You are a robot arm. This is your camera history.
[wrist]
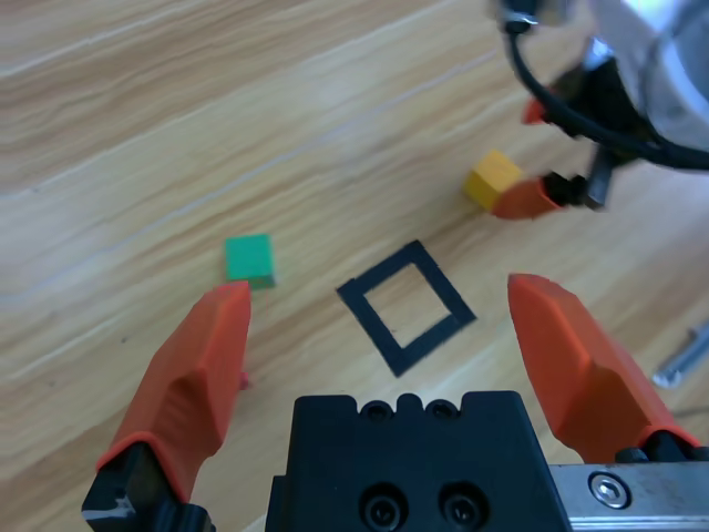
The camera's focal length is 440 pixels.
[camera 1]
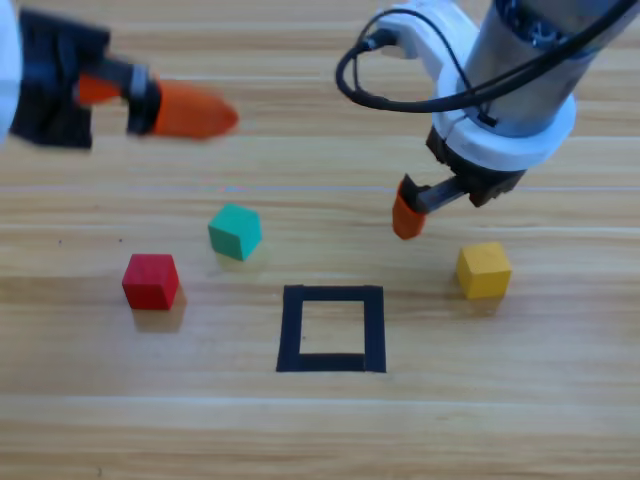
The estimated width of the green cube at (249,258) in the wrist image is 4.2 cm.
